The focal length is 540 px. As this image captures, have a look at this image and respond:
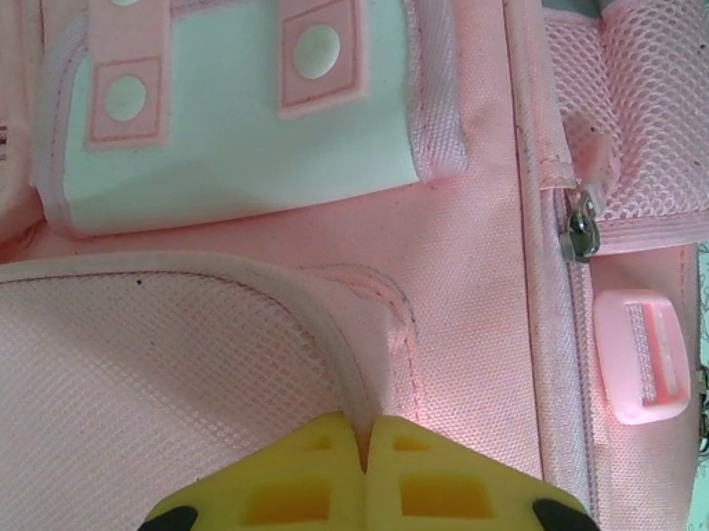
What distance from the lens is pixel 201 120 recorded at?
0.133 meters

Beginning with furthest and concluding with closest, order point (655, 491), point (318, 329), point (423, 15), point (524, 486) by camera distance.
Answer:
point (655, 491)
point (423, 15)
point (318, 329)
point (524, 486)

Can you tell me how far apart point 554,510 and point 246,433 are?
0.055 meters

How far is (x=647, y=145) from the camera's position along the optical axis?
0.485 feet

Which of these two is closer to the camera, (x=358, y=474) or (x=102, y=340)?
(x=358, y=474)

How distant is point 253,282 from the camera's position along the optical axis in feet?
0.315

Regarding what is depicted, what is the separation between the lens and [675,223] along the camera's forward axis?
0.501ft

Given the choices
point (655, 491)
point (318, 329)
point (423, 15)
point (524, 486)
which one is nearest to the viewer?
point (524, 486)

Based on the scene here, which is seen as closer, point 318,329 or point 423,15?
point 318,329

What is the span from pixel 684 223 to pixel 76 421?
6.42 inches

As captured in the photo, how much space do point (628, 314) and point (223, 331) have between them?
104 millimetres

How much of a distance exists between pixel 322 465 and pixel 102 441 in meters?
0.056

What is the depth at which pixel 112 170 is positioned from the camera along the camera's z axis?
13.6 centimetres

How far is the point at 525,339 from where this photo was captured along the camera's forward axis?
130mm

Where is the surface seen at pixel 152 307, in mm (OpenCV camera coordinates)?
(-39, 8, 103)

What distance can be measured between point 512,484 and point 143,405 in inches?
2.75

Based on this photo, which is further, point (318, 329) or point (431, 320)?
point (431, 320)

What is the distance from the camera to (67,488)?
0.109 m

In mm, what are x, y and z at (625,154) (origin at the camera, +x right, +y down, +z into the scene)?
(76, -31, 149)

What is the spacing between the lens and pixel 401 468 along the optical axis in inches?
2.86

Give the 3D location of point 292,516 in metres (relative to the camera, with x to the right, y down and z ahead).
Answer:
(-0.008, 0.033, 0.072)

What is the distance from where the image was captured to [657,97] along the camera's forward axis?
148mm
